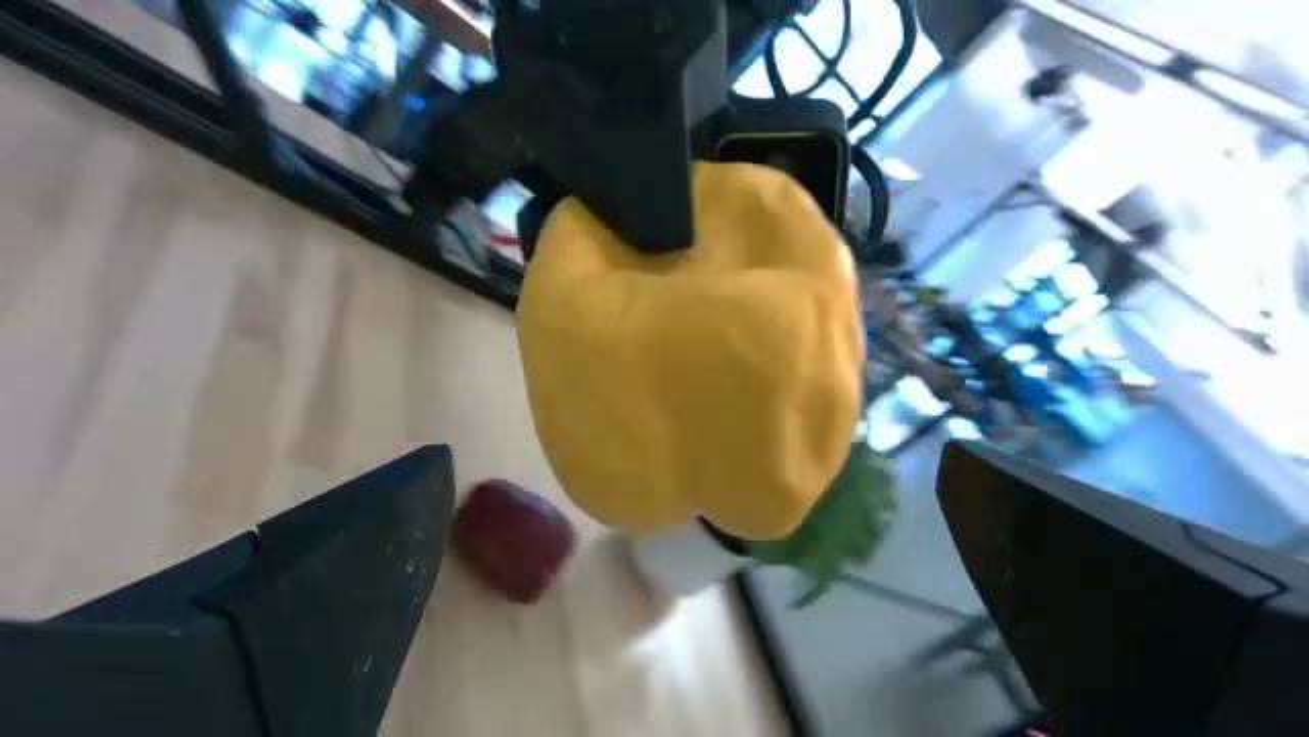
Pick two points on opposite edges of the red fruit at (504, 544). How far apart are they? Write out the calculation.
Physical size ≈ 6.3 cm
Edge pixels: (482, 577), (539, 495)
Size in the image = √((539 − 482)² + (577 − 495)²) = 100 px
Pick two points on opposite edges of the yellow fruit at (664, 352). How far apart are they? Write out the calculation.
Physical size ≈ 6.8 cm
Edge pixels: (522, 352), (864, 352)
Size in the image = 864 − 522 = 342 px
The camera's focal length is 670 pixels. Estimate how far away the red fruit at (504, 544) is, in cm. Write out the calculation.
Depth = focal length × physical size ÷ size in the image = 670 × 6.3 ÷ 100 = 42.2 cm
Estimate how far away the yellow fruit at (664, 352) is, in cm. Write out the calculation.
Depth = focal length × physical size ÷ size in the image = 670 × 6.8 ÷ 342 = 13.3 cm
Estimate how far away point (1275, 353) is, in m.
3.645
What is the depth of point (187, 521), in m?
0.339
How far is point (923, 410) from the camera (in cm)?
365.3
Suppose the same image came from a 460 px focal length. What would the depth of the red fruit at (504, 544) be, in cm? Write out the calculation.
Depth = focal length × physical size ÷ size in the image = 460 × 6.3 ÷ 100 = 29.0 cm
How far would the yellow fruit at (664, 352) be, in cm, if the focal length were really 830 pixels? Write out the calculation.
Depth = focal length × physical size ÷ size in the image = 830 × 6.8 ÷ 342 = 16.5 cm
